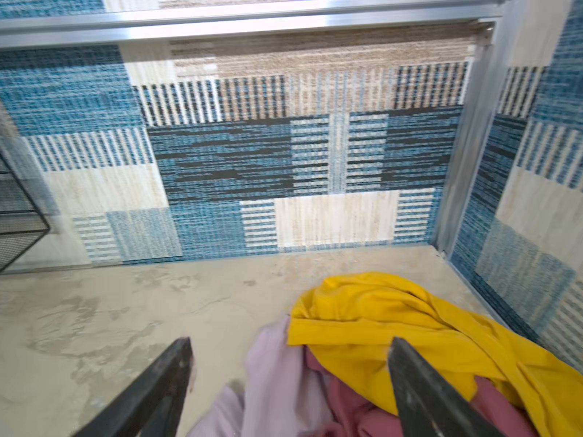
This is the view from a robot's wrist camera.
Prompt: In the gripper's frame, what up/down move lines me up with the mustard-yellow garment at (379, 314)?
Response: down: 126 millimeters

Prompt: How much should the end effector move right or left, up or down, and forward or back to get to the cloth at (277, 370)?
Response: left: 12 millimeters, down: 172 millimeters and forward: 105 millimeters

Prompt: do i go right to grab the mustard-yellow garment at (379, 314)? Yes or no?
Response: yes

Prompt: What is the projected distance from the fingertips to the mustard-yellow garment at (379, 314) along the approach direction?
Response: 134 millimeters

